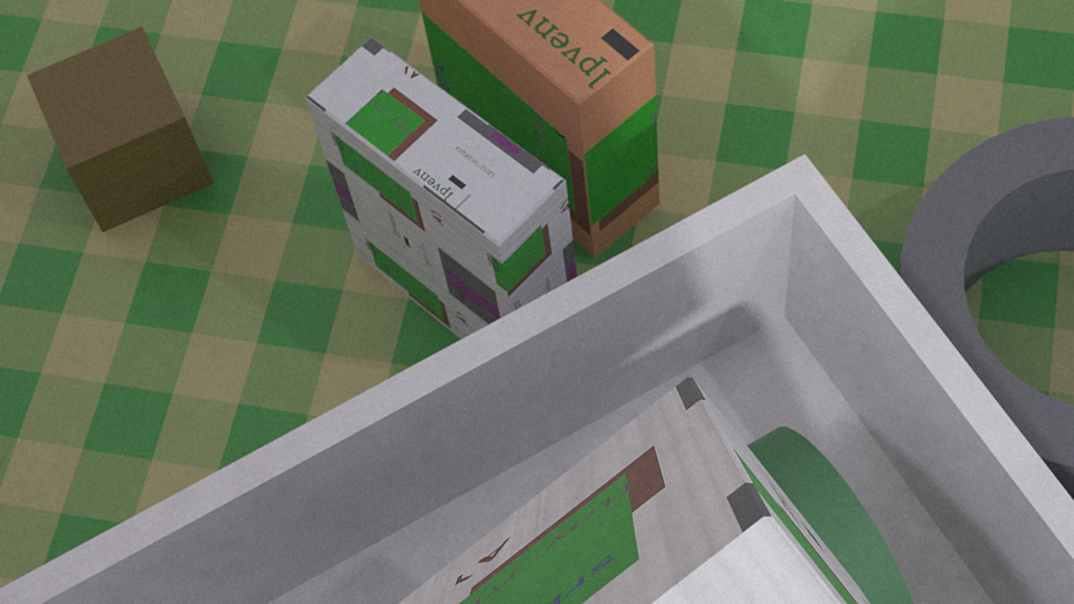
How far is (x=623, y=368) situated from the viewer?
0.532m

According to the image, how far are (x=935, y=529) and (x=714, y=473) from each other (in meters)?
0.254

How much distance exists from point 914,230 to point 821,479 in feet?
0.306

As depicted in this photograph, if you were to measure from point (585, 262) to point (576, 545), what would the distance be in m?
0.265

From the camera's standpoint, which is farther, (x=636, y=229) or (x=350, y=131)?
(x=636, y=229)

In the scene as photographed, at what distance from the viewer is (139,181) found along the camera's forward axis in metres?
0.586

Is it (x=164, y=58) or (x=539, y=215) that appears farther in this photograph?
(x=164, y=58)

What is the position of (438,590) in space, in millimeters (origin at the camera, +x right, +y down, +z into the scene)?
(-21, 61, 391)

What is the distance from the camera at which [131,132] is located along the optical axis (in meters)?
0.569

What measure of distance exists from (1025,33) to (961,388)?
0.605 ft

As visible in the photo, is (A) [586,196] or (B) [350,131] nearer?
(B) [350,131]

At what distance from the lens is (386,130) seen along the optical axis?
0.499 meters

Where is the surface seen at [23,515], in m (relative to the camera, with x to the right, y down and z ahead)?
(-0.154, 0.064, 0.554)

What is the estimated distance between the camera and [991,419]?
0.464 metres

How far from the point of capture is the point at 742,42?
0.614 meters

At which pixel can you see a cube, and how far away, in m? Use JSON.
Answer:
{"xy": [120, 129], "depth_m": 0.569}

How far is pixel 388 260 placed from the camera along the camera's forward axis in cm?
56.5

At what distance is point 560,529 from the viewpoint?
349mm
